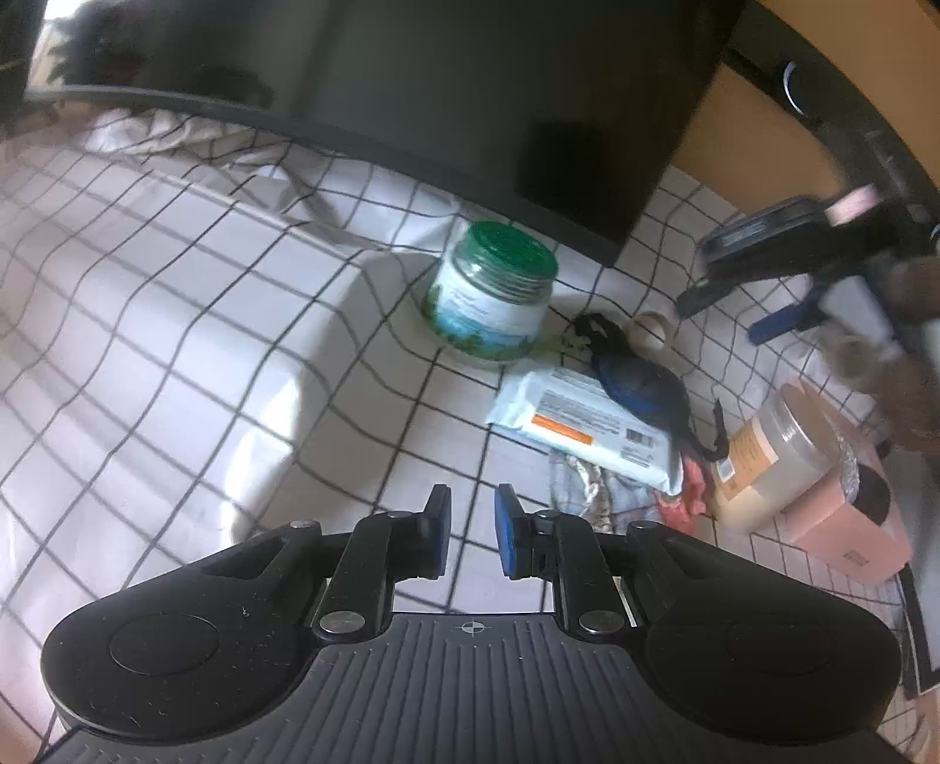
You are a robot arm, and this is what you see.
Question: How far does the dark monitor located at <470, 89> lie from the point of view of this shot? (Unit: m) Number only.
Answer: 0.245

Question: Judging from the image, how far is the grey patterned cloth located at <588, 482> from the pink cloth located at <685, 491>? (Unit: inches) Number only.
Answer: 3.0

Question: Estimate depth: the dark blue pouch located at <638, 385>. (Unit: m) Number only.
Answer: 0.304

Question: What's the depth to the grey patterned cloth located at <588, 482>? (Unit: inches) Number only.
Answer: 9.8

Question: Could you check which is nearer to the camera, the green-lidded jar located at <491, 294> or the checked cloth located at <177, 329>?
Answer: checked cloth

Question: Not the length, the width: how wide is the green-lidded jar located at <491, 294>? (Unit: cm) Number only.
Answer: 7.8

